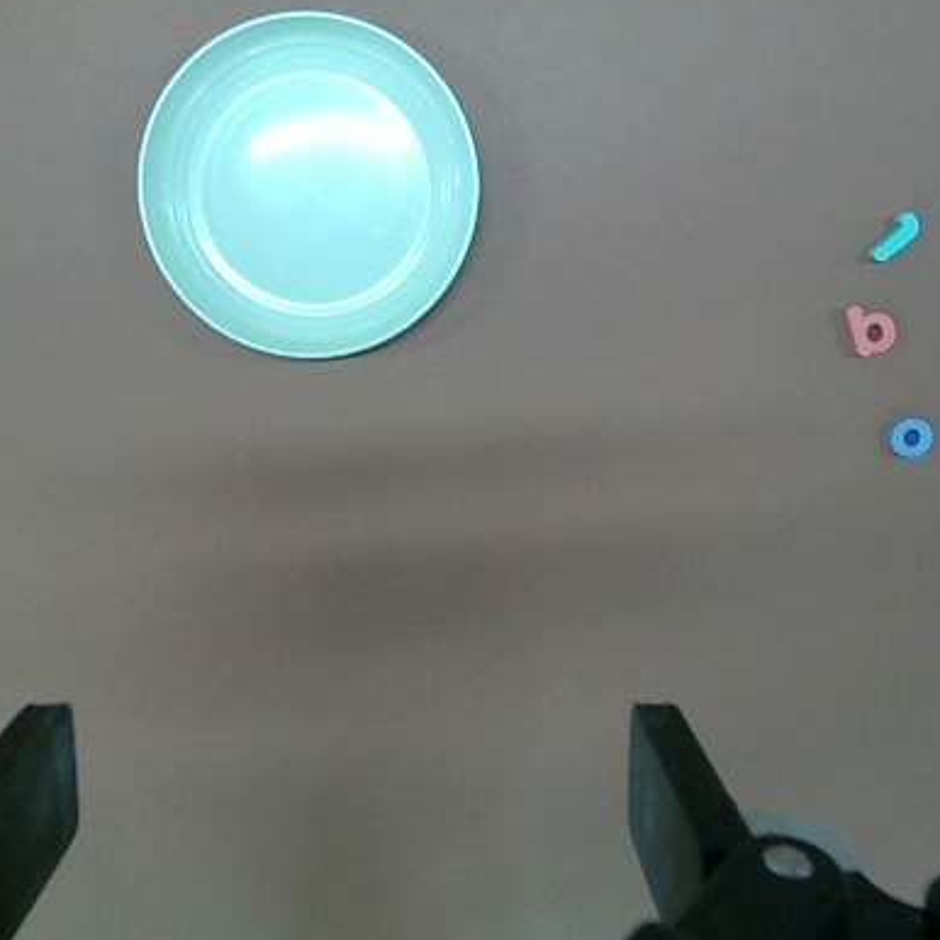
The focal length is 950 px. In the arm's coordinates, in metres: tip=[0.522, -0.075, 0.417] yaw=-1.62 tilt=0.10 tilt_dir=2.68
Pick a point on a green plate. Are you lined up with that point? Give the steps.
Green plate: at (305, 144)
Where the gripper would land: (423, 348)
Offset right in the picture ≈ -0.068 m
Offset up in the picture ≈ 0.124 m
Picture right, in the arm's axes = (cos(yaw), sin(yaw)) = (cos(-1.62), sin(-1.62)) = (-0.049, -0.999)
Picture up, in the arm's axes = (-sin(yaw), cos(yaw)) = (0.999, -0.049)
Move = offset right × picture right + offset up × picture up = -0.068 × (-0.049, -0.999) + 0.124 × (0.999, -0.049) = (0.127, 0.062) m
New position = tip + move = (0.522, -0.075) + (0.127, 0.062) = (0.649, -0.013) m
Length of the move = √(0.127² + 0.062²) = 0.141 m
Lined up (within 0.02 m)? 0.141 ≥ 0.02, so no
